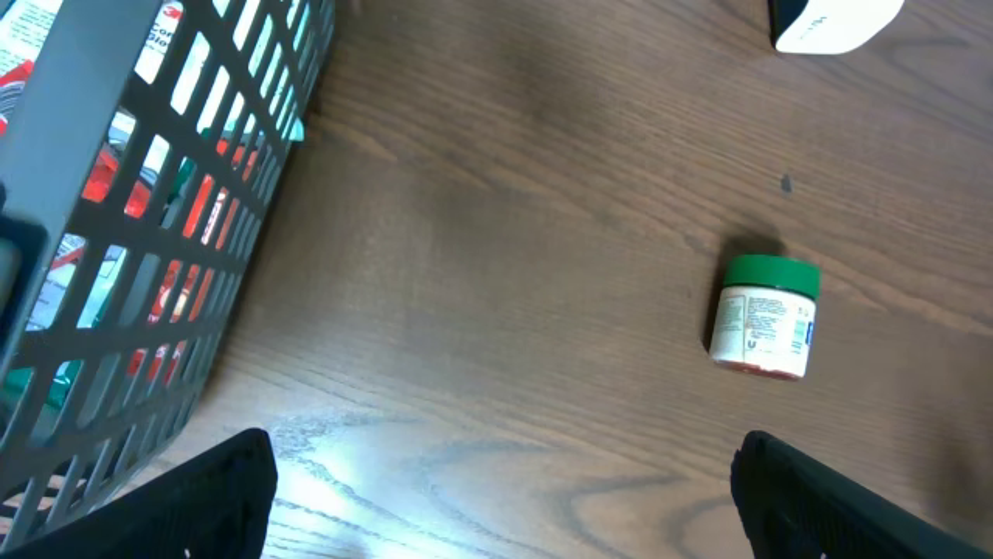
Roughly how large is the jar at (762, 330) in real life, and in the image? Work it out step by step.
Physical size ≈ 8.7 cm
Edges: (754, 374), (778, 256)
Apparent size = √((778 − 754)² + (374 − 256)²) = 120 px
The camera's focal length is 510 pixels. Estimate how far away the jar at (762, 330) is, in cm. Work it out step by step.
Depth = focal length × physical size / apparent size = 510 × 8.7 / 120 = 37.0 cm
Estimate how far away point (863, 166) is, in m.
0.46
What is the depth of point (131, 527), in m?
0.06
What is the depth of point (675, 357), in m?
0.41
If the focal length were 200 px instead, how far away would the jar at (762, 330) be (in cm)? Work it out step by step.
Depth = focal length × physical size / apparent size = 200 × 8.7 / 120 = 14.5 cm
